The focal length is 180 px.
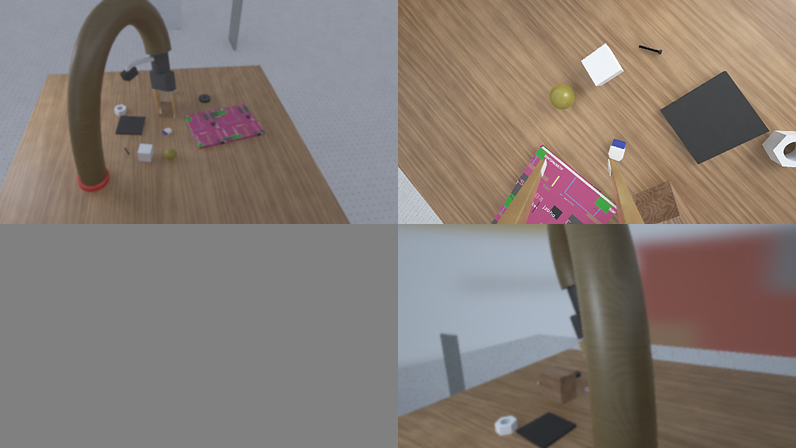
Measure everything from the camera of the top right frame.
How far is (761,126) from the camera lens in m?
0.232

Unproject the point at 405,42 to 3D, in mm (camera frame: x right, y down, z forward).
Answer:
(-413, -151, 357)

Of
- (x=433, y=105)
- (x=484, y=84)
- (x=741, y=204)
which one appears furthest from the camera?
(x=433, y=105)

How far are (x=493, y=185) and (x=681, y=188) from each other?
360 mm

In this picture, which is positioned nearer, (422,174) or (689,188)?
(689,188)

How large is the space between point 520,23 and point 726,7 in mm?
297

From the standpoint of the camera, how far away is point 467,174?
375 mm

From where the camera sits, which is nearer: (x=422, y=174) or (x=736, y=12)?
(x=736, y=12)

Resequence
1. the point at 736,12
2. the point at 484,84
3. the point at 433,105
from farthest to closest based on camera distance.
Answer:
the point at 433,105 → the point at 484,84 → the point at 736,12

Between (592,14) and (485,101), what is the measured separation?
25.6cm

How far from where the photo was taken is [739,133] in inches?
9.38

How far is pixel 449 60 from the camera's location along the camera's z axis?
0.337 metres

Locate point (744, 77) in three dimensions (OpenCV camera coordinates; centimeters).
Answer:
(18.7, -4.3, 23.3)

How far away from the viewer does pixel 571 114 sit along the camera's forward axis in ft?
0.970

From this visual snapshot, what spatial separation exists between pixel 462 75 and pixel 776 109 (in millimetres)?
506

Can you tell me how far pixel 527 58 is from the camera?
0.976 feet

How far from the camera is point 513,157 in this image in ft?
1.110

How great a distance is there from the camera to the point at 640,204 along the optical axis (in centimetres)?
26.0

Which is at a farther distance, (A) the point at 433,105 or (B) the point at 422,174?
(B) the point at 422,174

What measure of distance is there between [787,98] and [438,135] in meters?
0.611

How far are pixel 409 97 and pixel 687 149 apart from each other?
0.576m

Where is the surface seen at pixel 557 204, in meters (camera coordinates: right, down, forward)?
(-0.072, 0.168, 0.318)

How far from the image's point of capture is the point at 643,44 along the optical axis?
0.253 metres
